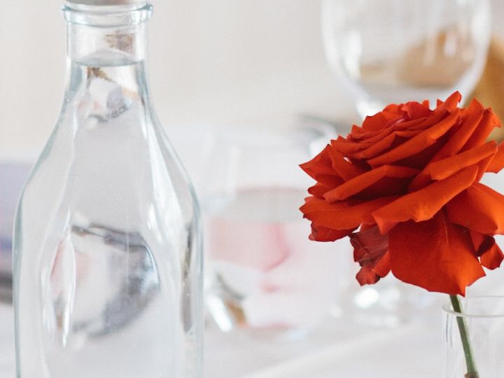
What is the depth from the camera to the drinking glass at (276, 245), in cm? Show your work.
Edge pixels: (286, 132), (286, 336)
Real span parallel to the image plane ~ 9.9 cm
Span in the image = 336 - 132 = 204 px
Focal length ~ 5140 px
Depth = focal length * real span / span in the image = 5140 * 9.9 / 204 = 249.4 cm
